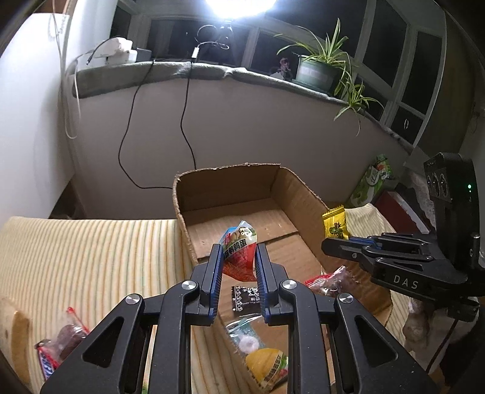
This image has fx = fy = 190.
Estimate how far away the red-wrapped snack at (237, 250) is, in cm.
12.7
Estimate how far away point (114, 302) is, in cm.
13.8
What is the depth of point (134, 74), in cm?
31.5
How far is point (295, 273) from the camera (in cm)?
21.0
